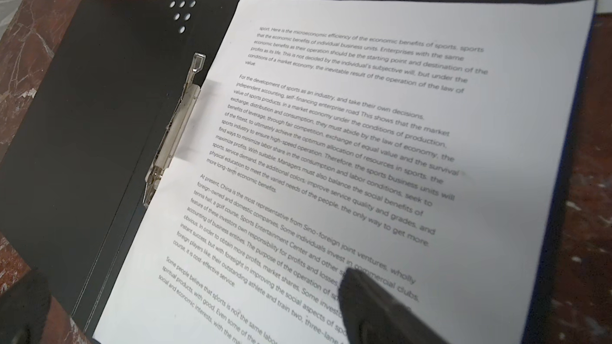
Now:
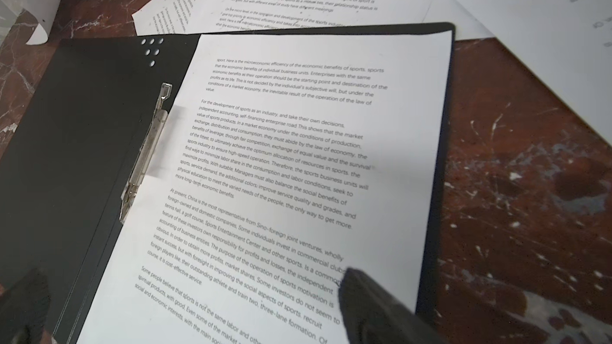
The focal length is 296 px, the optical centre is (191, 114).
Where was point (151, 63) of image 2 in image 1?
[181, 29]
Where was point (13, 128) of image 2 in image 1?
[32, 93]
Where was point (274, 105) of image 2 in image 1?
[331, 86]
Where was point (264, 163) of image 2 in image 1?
[314, 155]
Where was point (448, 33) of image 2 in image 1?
[588, 4]
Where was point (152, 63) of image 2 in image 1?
[182, 30]
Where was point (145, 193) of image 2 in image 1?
[172, 177]
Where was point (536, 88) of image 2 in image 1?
out of view
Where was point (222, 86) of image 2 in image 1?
[265, 60]
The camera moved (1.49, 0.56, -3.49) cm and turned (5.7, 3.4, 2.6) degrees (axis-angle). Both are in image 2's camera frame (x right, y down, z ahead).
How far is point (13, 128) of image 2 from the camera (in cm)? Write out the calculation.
Same point in image 1: (32, 93)
Lens distortion: small
Corrected for the turn = (32, 93) rotated by (-5.7, -3.4, -2.6) degrees = (9, 130)
Parallax in x = 9 - 13 = -4 px, too small to triangulate
Estimated depth ≈ 45.1 cm
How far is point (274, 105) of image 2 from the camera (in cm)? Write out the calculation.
Same point in image 1: (331, 86)
Lens distortion: small
Corrected for the turn = (331, 86) rotated by (-5.7, -3.4, -2.6) degrees = (309, 110)
Parallax in x = 309 - 274 = 35 px
Pixels from centre = 309 - 191 = 118 px
Depth = (focal length · move right - pixels from centre · move ahead) / parallax = (296 · 1.49 - 118 · (-3.49)) / 35 = (441.04 - (-411.82)) / 35 = 852.86 / 35 = 24.4 cm
